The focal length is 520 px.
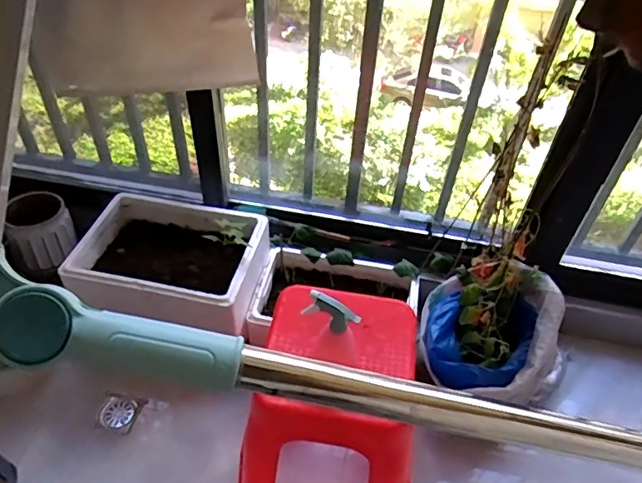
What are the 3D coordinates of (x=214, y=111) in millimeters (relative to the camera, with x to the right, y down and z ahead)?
(-290, -354, 1406)

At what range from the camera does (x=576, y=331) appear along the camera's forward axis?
163.6 centimetres

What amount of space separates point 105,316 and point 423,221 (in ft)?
4.688

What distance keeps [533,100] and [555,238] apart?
1.870 feet

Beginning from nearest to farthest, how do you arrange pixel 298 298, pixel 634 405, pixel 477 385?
pixel 298 298 → pixel 477 385 → pixel 634 405

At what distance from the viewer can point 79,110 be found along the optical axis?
1658 millimetres

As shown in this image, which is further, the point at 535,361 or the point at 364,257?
the point at 364,257

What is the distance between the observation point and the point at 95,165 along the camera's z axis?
1.756 meters

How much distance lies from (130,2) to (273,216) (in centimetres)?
82.0

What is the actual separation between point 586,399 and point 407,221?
745 mm

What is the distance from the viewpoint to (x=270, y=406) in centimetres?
93.3

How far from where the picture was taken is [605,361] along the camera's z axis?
163.2 cm

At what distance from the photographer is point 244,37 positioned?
987mm

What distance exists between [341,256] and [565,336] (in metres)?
0.772

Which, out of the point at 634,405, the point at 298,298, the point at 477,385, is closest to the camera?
the point at 298,298

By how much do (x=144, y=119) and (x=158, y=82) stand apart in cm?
65.9

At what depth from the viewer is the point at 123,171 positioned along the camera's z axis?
1.726m

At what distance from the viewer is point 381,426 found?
0.921 m

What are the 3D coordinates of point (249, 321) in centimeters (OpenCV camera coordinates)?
(-19.5, 21.8, 142.3)

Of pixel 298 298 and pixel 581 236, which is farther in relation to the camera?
pixel 581 236

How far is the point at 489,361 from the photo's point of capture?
1.315m

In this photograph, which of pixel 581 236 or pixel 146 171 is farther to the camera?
pixel 146 171

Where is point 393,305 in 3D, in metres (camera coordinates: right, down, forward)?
(0.154, 0.134, 1.094)
